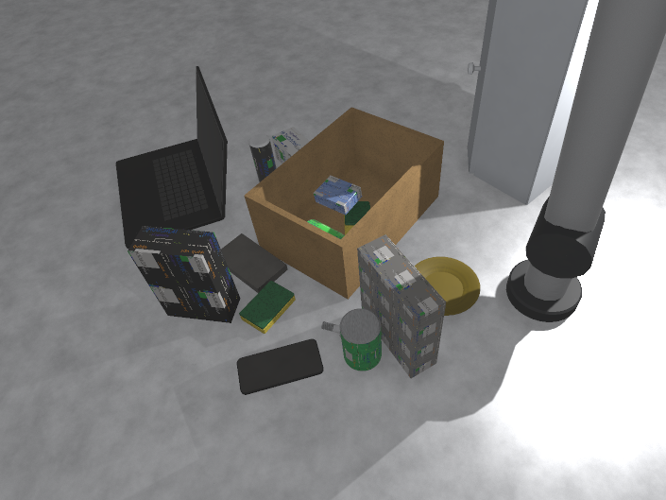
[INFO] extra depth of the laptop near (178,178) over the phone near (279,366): 393mm
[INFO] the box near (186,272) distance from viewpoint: 907mm
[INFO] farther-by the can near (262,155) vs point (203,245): 334mm
